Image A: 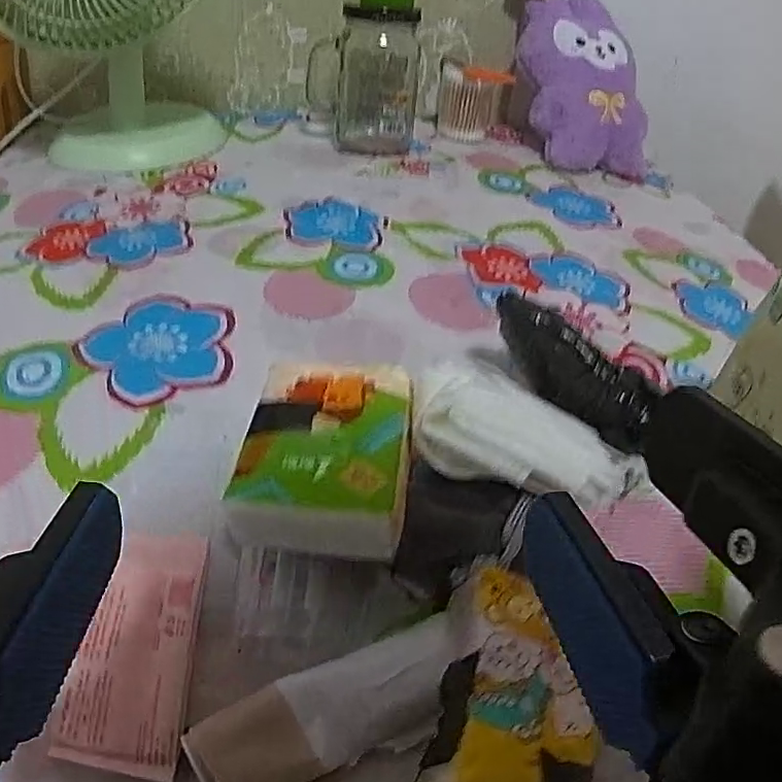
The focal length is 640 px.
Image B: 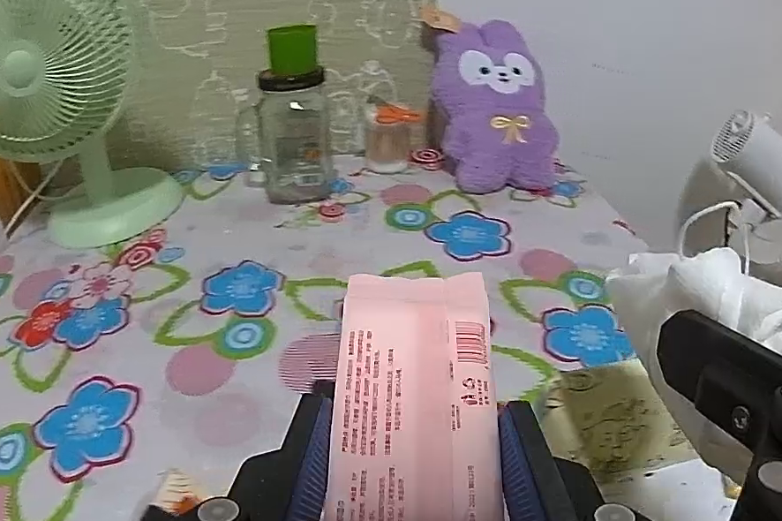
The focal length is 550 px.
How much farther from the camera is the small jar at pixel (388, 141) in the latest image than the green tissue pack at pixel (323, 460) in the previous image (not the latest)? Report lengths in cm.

43.0

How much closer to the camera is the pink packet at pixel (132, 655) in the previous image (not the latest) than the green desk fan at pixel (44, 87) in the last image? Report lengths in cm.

20.2

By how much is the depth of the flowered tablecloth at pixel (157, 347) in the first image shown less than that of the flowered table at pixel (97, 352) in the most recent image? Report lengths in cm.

5.3

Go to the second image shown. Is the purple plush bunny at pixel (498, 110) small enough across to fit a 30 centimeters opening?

yes

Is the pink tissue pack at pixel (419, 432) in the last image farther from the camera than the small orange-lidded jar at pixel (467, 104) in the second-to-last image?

no

